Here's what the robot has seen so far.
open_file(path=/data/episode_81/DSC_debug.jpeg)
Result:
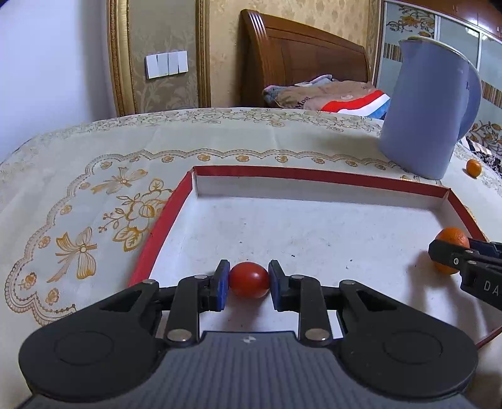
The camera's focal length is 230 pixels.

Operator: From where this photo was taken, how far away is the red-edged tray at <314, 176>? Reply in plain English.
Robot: I'd estimate 9.1 inches.
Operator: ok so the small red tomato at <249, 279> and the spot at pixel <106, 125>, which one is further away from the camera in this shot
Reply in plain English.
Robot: Farther: the spot at pixel <106, 125>
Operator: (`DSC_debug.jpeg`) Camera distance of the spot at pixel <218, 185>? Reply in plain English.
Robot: I'd estimate 9.3 inches.
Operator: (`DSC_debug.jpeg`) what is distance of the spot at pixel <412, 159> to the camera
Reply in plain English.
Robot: Its depth is about 12.4 inches.
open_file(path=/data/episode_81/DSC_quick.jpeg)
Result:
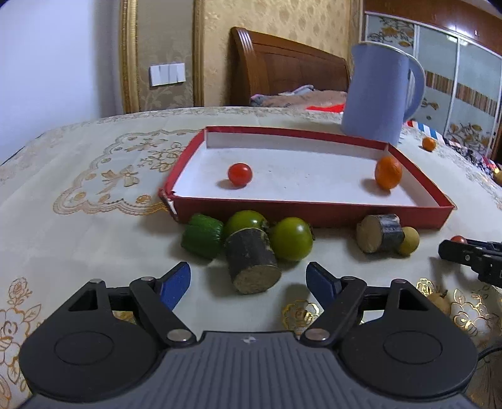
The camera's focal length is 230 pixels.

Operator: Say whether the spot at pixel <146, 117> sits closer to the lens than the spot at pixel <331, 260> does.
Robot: No.
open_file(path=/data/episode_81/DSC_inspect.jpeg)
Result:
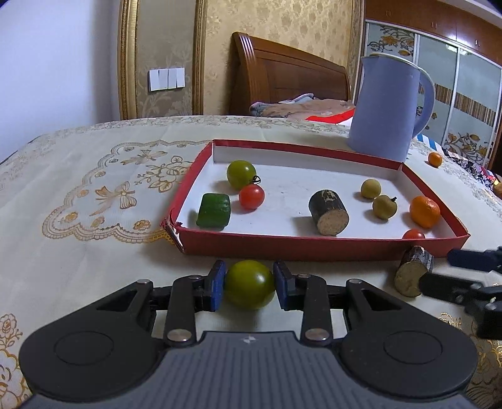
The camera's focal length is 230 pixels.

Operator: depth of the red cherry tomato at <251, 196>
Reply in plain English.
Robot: I'd say 9.3 inches.
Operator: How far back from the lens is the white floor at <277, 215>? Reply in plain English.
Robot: Roughly 9.7 inches from the viewpoint.
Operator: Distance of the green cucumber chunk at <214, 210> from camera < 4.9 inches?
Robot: No.
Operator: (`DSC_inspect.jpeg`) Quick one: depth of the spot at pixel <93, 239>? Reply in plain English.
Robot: 7.5 inches from the camera.
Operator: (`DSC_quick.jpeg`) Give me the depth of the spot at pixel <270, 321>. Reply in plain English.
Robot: Roughly 5.5 inches from the viewpoint.
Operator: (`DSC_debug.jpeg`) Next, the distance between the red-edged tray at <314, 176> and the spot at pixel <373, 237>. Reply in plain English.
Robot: 3.4 inches
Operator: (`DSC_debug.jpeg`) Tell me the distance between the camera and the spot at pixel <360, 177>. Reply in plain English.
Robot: I'd say 9.0 inches.
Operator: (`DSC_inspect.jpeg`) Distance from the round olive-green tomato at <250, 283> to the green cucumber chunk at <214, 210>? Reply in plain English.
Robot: 3.7 inches or so.
